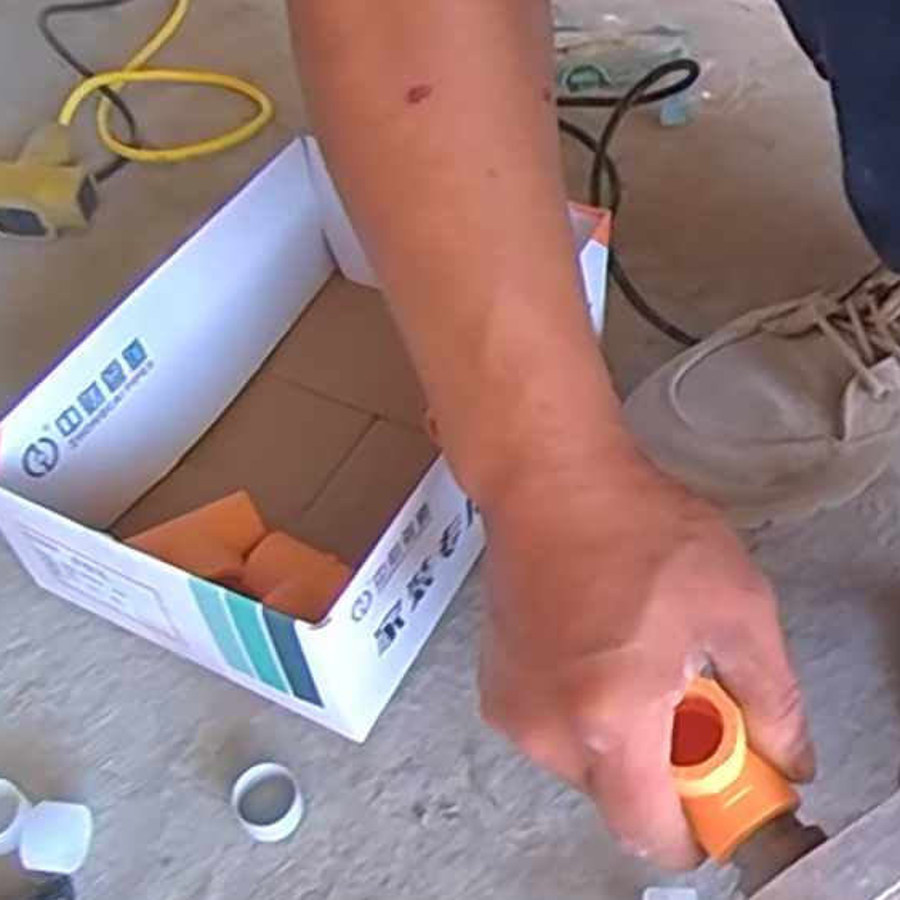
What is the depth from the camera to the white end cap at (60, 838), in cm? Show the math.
Opposite edges: (18, 839), (92, 839)
Actual size across the view ≈ 3.1 cm
Size in pixels = 92 - 18 = 74 px
Focal length ≈ 1020 px
Depth = focal length * actual size / size in pixels = 1020 * 3.1 / 74 = 42.7 cm
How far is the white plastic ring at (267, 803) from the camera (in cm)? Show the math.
Opposite edges: (268, 762), (268, 843)
Actual size across the view ≈ 3.5 cm
Size in pixels = 843 - 762 = 81 px
Depth = focal length * actual size / size in pixels = 1020 * 3.5 / 81 = 44.1 cm
